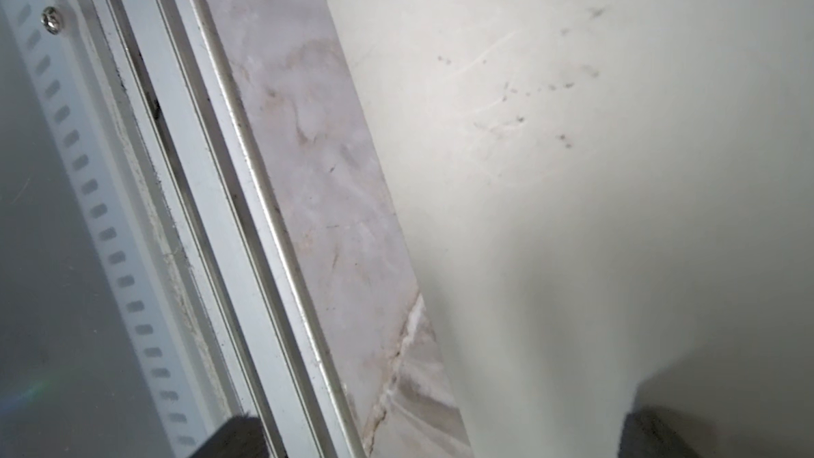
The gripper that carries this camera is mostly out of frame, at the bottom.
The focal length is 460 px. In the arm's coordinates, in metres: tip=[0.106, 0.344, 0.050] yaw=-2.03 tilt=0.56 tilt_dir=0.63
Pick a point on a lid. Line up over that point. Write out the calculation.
Lid: pixel (649, 51)
Going straight down, the gripper lands at: (503, 359)
Error right in the picture ≈ 0.029 m
Error up in the picture ≈ 0.073 m
Picture right, in the arm's axes = (cos(yaw), sin(yaw)) = (cos(-2.03), sin(-2.03)) = (-0.443, -0.896)
Picture up, in the arm's axes = (-sin(yaw), cos(yaw)) = (0.896, -0.443)
Move = error right · picture right + error up · picture up = 0.029 · (-0.443, -0.896) + 0.073 · (0.896, -0.443) = (0.053, -0.058) m
Goal = tip + move = (0.106, 0.344) + (0.053, -0.058) = (0.159, 0.286) m
Distance to move = √(0.053² + (-0.058)²) = 0.079 m
Lined up already (within 0.02 m)? 0.079 ≥ 0.02, so no
